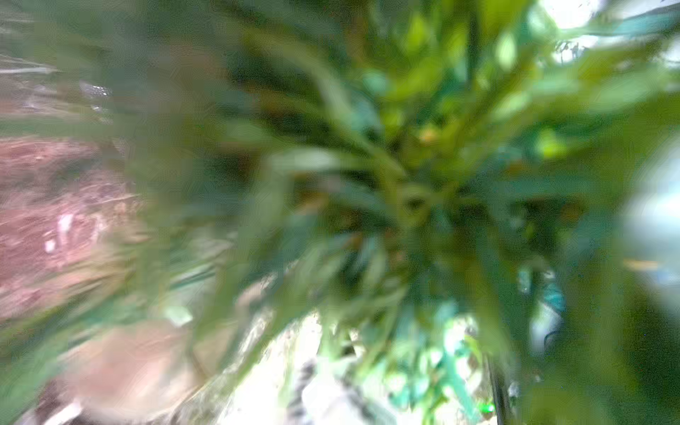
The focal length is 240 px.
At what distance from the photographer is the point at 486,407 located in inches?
10.31

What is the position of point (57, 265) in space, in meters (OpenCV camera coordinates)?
(-0.176, 0.035, 0.151)

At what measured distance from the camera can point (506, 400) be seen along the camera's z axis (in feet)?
0.934

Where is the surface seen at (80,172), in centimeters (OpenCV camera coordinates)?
(-20.2, -2.5, 18.9)

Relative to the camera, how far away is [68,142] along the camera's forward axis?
0.645 ft

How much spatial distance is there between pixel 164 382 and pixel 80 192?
0.480 ft

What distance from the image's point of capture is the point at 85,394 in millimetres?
127

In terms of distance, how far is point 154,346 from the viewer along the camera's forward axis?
0.153 m

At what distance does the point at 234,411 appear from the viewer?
0.156 meters

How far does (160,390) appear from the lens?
0.470ft

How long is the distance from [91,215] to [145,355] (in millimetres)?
106

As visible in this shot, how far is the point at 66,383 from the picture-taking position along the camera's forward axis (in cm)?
12.6

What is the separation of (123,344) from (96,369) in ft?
0.048

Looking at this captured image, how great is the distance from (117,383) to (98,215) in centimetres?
11.1

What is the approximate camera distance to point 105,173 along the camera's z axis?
0.199 meters

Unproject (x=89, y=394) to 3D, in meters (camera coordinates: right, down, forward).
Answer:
(-0.132, 0.095, 0.128)
